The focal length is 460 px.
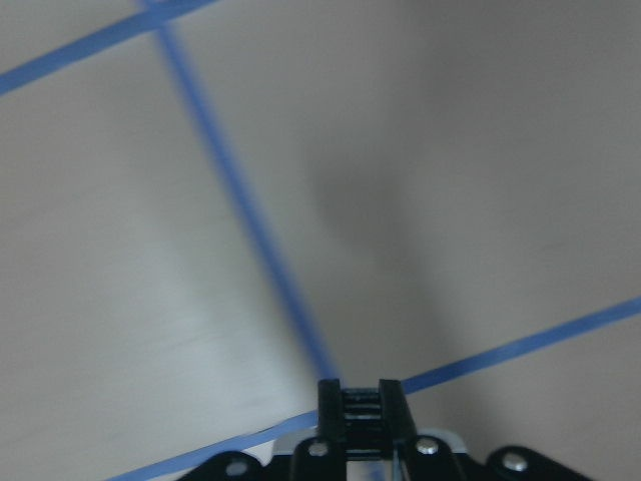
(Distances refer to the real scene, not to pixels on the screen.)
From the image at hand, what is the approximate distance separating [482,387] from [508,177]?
0.424 ft

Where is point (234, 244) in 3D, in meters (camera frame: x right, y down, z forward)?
(-0.052, 0.001, 0.276)

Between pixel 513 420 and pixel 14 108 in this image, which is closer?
pixel 14 108

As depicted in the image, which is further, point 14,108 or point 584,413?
point 584,413

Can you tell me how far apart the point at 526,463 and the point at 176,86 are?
0.799 ft

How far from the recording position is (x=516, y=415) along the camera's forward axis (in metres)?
0.292

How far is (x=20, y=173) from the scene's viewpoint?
0.271 meters

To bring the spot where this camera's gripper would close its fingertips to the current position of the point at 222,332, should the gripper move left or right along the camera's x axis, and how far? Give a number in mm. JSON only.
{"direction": "left", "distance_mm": 74}

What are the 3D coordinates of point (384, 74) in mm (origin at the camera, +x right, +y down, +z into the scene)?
(34, -92, 256)

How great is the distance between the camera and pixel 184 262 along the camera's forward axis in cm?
27.9

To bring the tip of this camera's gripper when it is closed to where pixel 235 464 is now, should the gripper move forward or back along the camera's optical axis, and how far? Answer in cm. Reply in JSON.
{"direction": "back", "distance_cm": 5.6}

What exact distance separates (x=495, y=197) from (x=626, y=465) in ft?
0.645

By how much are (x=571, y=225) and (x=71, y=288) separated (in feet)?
0.984

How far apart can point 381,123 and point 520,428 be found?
20.9 centimetres

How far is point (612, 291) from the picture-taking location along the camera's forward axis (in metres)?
0.275

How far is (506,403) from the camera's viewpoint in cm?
29.1

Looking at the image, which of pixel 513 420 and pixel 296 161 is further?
pixel 513 420

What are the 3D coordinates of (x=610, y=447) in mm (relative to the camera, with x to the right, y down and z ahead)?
(183, 131, 294)

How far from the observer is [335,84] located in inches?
10.13

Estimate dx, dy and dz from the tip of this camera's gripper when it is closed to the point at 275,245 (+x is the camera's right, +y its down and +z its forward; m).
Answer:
(-0.040, -0.056, 0.115)

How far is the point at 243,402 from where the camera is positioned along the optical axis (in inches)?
11.61

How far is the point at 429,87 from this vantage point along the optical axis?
25.7 cm

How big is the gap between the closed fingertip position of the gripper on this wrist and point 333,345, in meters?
0.126

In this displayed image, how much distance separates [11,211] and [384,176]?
0.725 ft

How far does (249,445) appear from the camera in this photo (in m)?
0.300
